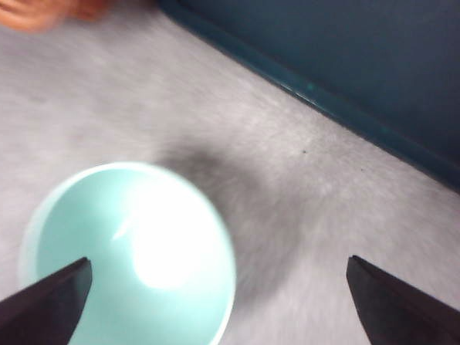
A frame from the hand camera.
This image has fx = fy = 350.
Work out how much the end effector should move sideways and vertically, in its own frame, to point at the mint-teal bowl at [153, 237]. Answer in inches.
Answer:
Left: 1.8 inches; down: 1.8 inches
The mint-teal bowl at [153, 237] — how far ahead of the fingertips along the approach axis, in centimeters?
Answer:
10.3 centimeters
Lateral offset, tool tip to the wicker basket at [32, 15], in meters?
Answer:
Left: 0.100 meters
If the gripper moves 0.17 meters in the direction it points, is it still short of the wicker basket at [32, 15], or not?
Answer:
No
